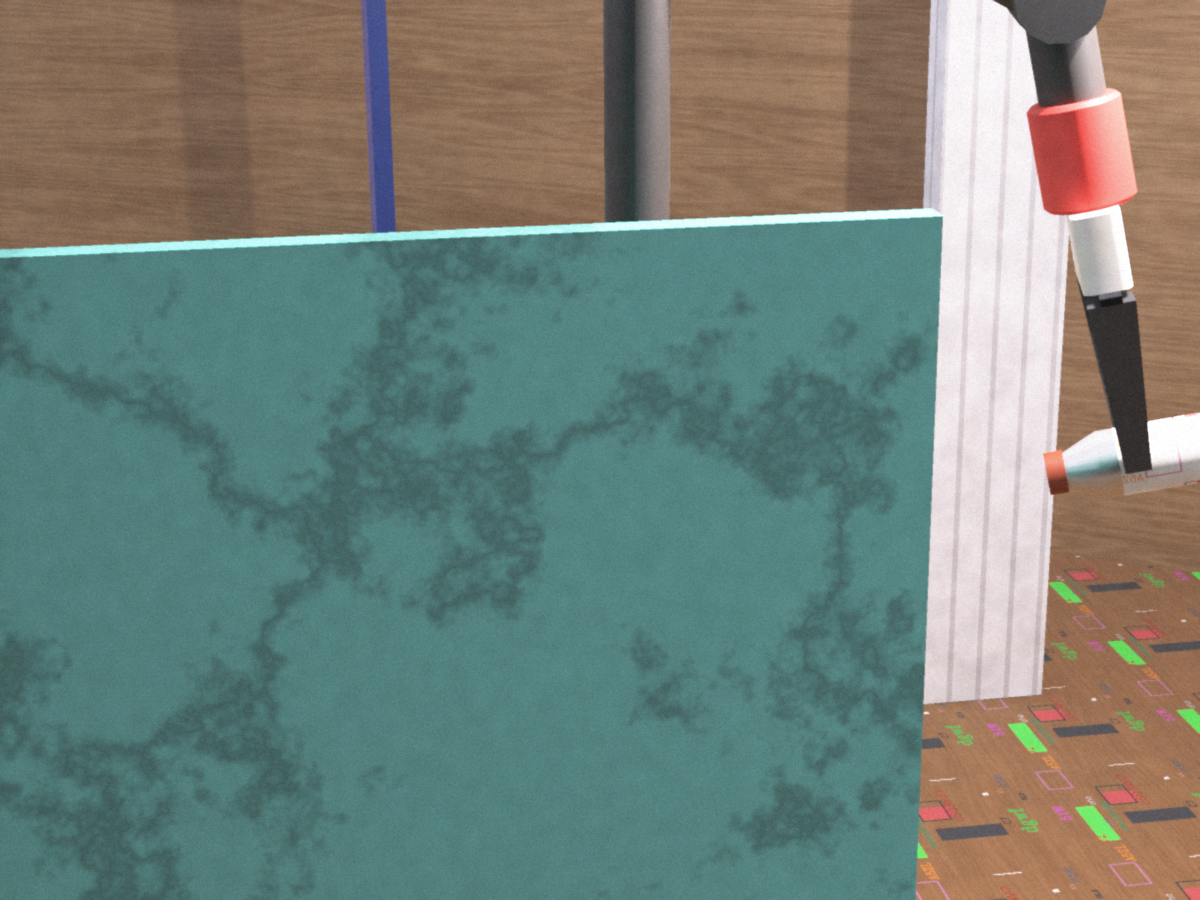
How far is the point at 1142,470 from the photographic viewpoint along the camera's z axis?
1379 millimetres

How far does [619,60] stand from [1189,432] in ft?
1.514

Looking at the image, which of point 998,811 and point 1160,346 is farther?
point 1160,346

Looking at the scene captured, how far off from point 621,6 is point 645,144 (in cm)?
9.1

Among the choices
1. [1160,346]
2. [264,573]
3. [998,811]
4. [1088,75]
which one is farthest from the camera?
[1160,346]

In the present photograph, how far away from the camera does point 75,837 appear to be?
113.7 centimetres

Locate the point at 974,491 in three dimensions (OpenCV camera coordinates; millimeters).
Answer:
(647, 72, 3500)

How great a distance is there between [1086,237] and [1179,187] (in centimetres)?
282.9

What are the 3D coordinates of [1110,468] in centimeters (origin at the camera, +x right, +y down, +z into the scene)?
(35.0, 1.3, 138.9)

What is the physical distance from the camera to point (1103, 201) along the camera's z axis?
133.1cm

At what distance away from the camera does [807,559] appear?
115.6 centimetres

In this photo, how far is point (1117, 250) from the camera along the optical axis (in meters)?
1.326

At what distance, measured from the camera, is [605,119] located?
1358mm

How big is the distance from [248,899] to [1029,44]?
0.733 metres

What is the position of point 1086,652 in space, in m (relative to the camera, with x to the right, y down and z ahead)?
(0.919, 0.382, 3.828)

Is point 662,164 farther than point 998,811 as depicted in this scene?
No

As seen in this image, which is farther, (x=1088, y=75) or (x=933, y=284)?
(x=1088, y=75)

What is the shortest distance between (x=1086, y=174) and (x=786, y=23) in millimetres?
2989

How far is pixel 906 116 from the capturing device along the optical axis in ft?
13.727

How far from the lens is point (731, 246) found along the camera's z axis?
1093 mm

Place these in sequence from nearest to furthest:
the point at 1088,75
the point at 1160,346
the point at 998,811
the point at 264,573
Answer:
the point at 264,573 < the point at 1088,75 < the point at 998,811 < the point at 1160,346

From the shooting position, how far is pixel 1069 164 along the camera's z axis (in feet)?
4.357

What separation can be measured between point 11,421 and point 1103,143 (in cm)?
71.2
